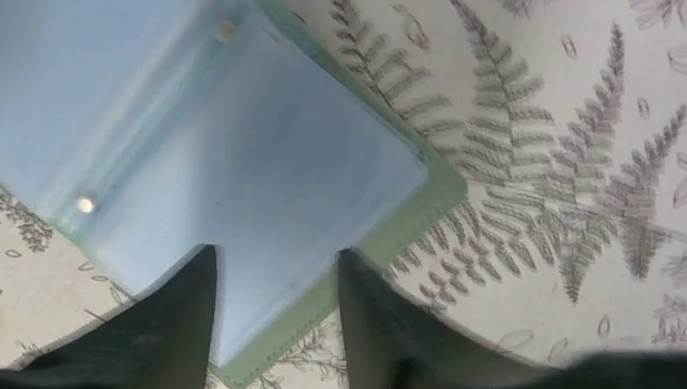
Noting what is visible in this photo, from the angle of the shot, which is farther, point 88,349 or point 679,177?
point 679,177

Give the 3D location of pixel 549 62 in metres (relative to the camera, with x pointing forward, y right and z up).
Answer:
(0.154, 0.054, 0.035)

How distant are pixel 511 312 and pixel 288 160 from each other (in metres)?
0.082

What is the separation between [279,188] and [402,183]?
36 mm

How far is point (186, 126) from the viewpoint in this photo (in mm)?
163

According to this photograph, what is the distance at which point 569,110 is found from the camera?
0.515 feet

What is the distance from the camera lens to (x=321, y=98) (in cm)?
15.9

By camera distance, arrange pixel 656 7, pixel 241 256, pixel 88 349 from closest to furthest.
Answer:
pixel 88 349 < pixel 656 7 < pixel 241 256

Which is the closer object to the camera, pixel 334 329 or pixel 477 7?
pixel 477 7

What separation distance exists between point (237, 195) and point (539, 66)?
9.2 cm

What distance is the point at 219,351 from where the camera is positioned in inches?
7.02

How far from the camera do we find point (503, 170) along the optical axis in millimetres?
163

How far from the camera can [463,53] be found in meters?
0.154

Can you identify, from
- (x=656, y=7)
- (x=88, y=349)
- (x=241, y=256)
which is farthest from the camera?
(x=241, y=256)

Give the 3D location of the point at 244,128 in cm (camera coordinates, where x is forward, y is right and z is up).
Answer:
(16.3, -3.0, 2.0)

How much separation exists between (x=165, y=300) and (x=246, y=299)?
76mm

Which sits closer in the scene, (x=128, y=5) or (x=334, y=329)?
(x=128, y=5)

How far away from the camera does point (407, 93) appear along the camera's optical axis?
158 millimetres

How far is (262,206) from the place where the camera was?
168 mm

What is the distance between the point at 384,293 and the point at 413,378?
0.137 feet

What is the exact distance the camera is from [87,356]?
7.3 centimetres

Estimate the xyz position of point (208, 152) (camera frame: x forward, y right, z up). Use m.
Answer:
(0.164, -0.041, 0.013)
